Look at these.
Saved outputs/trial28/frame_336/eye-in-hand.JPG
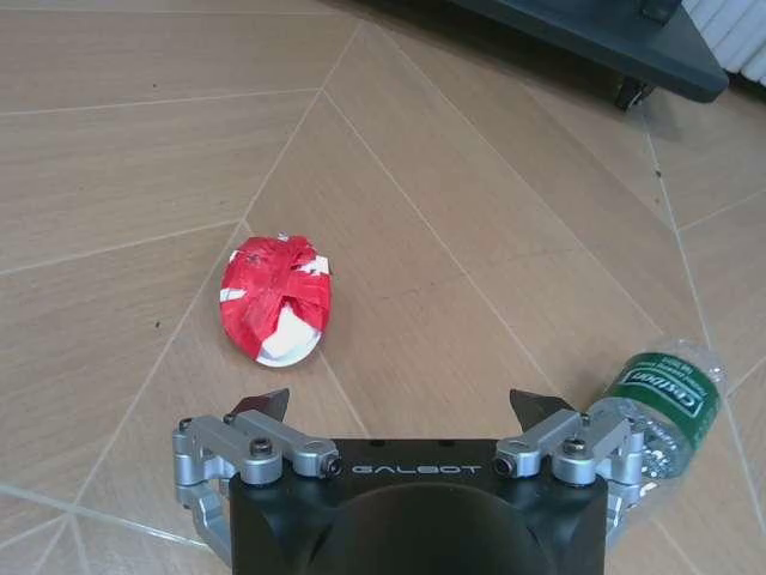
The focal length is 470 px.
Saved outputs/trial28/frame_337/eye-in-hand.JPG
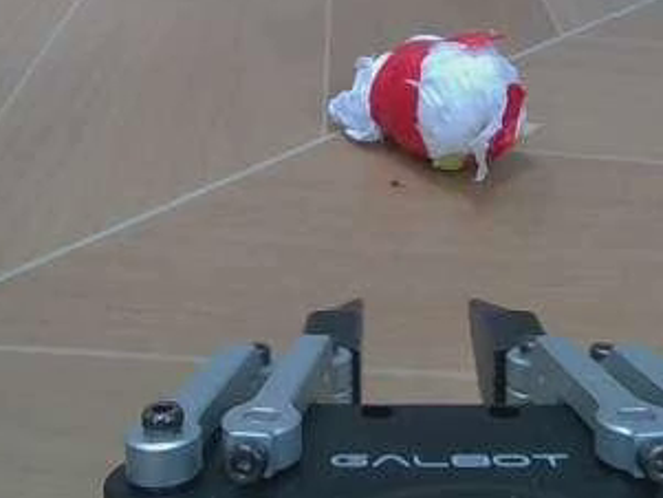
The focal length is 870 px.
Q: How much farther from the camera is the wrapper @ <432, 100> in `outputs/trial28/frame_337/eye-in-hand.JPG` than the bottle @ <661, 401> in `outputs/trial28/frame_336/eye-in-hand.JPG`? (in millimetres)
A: 71 millimeters
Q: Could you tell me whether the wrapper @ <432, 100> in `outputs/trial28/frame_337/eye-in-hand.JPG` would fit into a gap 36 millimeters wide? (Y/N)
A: N
